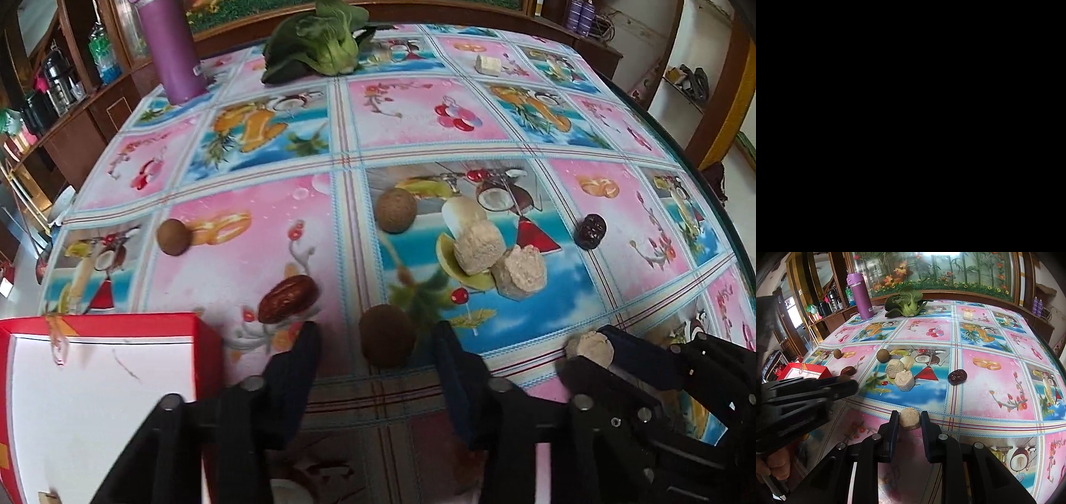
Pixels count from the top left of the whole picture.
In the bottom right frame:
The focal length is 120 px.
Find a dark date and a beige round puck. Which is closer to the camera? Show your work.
Dark date: at (957, 376), depth ≈ 14.2 cm
Beige round puck: at (910, 421), depth ≈ 11.2 cm
Depths: 11.2 < 14.2
Answer: beige round puck
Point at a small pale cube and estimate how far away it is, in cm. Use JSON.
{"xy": [967, 315], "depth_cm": 27.4}
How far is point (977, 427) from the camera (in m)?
0.109
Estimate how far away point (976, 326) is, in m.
0.257
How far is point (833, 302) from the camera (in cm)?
115.3
